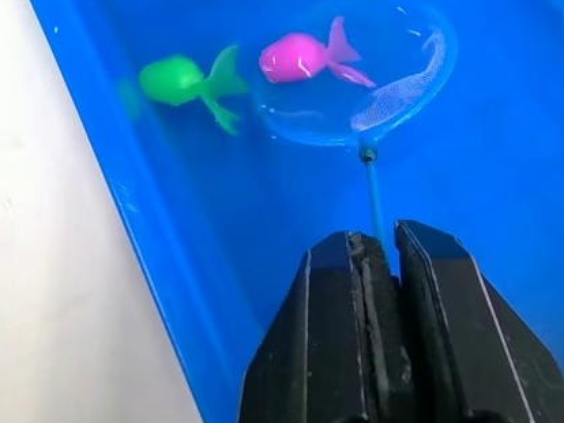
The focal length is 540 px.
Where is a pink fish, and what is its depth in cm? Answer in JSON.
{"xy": [297, 57], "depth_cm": 17.8}
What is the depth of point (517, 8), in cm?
20.3
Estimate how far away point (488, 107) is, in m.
0.19
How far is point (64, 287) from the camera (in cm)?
16.9
